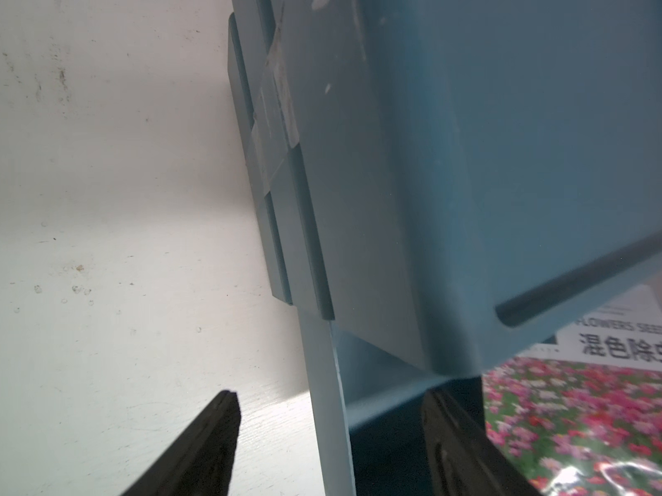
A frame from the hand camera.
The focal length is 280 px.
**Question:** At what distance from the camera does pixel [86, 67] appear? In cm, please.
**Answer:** 22.6 centimetres

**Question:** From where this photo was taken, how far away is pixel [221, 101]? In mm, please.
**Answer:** 262 millimetres

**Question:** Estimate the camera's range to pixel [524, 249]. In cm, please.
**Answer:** 7.4 centimetres

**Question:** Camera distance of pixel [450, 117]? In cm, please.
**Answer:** 6.2 centimetres

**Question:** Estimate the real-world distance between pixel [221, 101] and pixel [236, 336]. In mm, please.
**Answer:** 205 millimetres

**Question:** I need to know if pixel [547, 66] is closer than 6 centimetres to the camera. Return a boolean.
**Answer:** false

